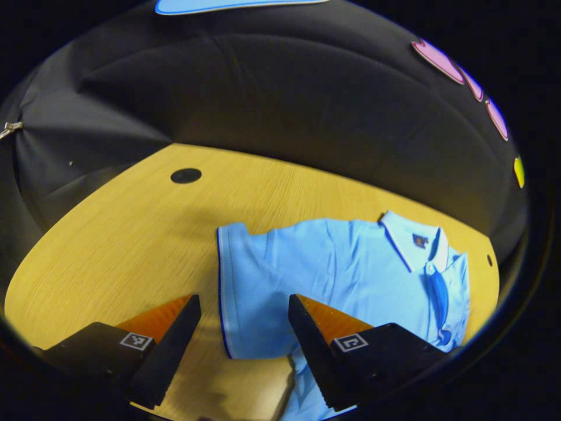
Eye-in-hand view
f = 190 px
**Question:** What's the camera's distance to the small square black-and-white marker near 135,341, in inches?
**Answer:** Approx. 1.8 inches.

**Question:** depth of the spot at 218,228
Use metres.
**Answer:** Approx. 0.199 metres.

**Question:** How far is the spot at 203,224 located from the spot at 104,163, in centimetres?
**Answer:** Approx. 36.8 centimetres.

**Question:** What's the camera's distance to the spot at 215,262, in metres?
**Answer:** Approx. 0.166 metres.

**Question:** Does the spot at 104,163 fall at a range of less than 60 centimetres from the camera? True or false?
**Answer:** True.

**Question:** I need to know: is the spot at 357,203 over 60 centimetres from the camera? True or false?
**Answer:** False.

